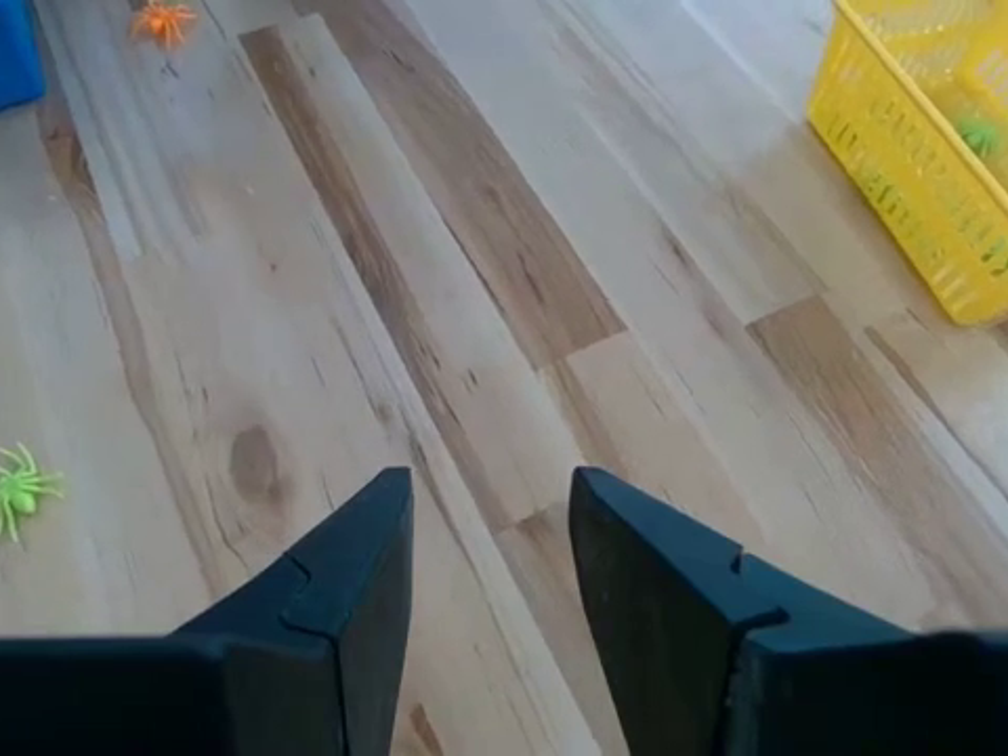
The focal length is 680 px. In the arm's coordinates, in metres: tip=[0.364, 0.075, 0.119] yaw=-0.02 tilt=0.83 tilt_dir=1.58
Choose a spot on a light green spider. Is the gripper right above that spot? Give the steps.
Light green spider: at (11, 492)
Spot straight below the gripper: (479, 612)
Offset right in the image ≈ -0.164 m
Offset up in the image ≈ 0.038 m
Image right, in the arm's axes = (cos(yaw), sin(yaw)) = (cos(-0.02), sin(-0.02)) = (1.000, -0.020)
Image up, in the arm's axes = (-sin(yaw), cos(yaw)) = (0.020, 1.000)
Move = offset right × image right + offset up × image up = -0.164 × (1.000, -0.020) + 0.038 × (0.020, 1.000) = (-0.163, 0.041) m
Goal = tip + move = (0.364, 0.075) + (-0.163, 0.041) = (0.201, 0.116) m
Length of the move = √((-0.163)² + 0.041²) = 0.168 m
Lined up (within 0.02 m)? 0.168 ≥ 0.02, so no
